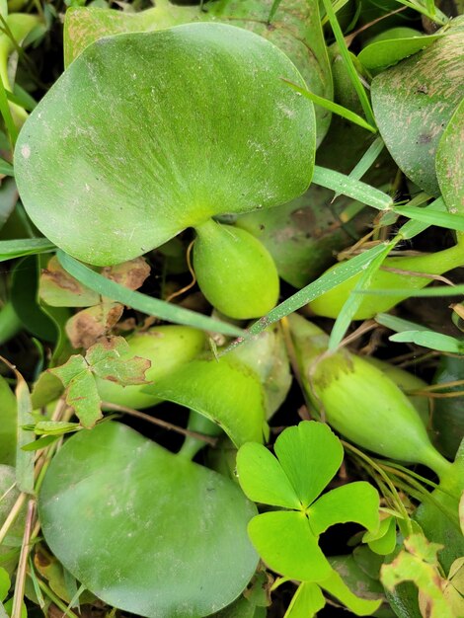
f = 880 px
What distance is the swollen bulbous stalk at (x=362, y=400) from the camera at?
9 in

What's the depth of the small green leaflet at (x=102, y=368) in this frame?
9 in

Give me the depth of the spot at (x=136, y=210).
8 in

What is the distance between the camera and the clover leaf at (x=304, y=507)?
8 in

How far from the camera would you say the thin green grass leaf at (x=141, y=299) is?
8 in

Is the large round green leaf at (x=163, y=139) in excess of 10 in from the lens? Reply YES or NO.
NO

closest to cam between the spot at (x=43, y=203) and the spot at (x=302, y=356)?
The spot at (x=43, y=203)

